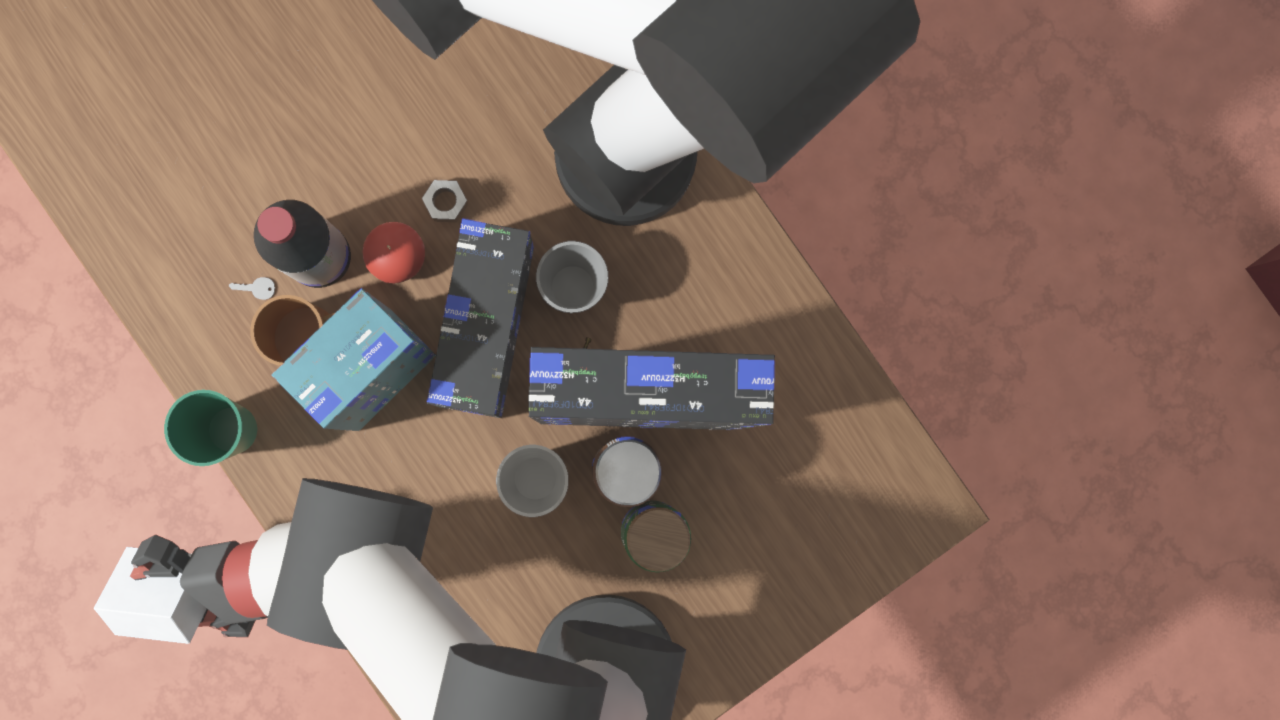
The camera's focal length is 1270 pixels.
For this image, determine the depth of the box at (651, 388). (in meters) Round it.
1.0m
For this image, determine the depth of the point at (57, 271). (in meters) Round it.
2.1m
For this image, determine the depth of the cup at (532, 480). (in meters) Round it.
1.3m
